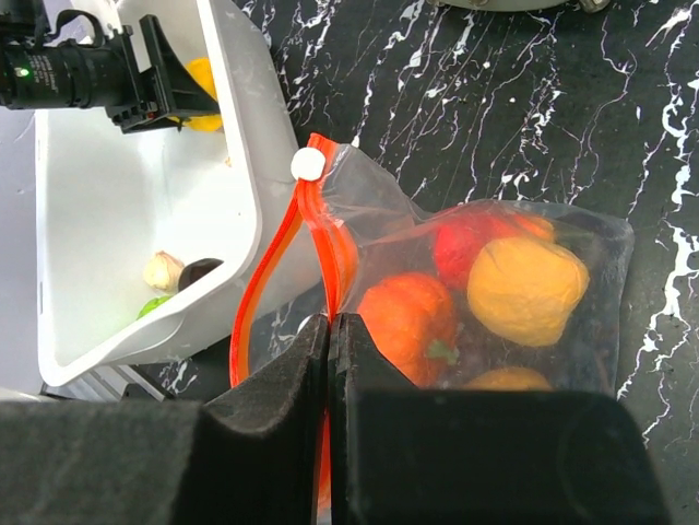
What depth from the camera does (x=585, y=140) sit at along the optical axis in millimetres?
374

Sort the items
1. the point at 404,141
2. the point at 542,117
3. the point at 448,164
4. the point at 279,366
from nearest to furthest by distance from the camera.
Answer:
the point at 279,366, the point at 542,117, the point at 448,164, the point at 404,141

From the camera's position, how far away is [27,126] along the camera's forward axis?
0.641 meters

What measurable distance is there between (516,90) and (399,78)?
0.128 metres

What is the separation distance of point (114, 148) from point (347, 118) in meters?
0.353

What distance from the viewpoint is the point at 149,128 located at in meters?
0.557

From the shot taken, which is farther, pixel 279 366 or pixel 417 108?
pixel 417 108

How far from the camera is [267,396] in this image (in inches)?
3.25

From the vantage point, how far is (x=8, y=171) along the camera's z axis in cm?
64.0

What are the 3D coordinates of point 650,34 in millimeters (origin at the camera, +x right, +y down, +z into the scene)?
(235, -178, 364)

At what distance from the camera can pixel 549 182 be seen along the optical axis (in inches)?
15.08

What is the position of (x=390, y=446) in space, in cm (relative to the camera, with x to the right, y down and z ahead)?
(0.3, 1.3, 3.4)

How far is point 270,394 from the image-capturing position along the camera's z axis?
3.32 inches

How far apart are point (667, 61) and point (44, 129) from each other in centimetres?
66.5

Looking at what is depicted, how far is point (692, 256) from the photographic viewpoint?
1.044ft

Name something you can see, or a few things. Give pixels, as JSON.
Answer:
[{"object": "orange pumpkin", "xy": [407, 323]}]

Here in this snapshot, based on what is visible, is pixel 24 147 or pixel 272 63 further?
pixel 24 147

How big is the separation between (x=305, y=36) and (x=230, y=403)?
59.0cm
